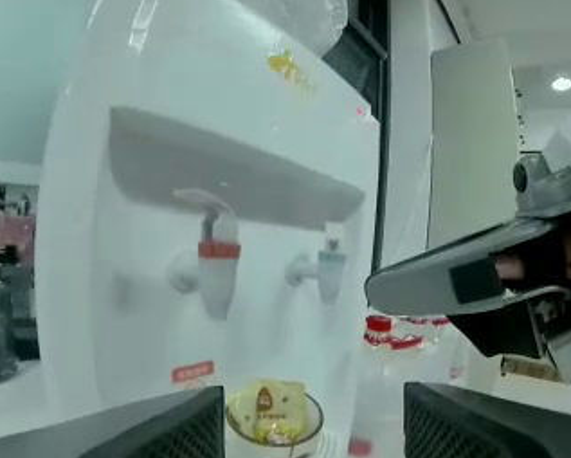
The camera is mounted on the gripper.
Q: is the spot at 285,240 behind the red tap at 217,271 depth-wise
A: yep
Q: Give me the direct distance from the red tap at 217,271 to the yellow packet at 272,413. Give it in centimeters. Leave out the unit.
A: 12.3
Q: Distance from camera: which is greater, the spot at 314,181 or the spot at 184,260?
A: spot at 314,181
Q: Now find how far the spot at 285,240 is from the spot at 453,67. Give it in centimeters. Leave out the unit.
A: 165.4
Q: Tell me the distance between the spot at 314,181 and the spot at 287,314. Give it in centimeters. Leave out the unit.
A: 13.2
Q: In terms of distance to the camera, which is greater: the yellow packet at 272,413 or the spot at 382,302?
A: yellow packet at 272,413
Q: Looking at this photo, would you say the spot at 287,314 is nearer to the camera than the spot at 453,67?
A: yep
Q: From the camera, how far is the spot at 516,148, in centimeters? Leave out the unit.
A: 100.7
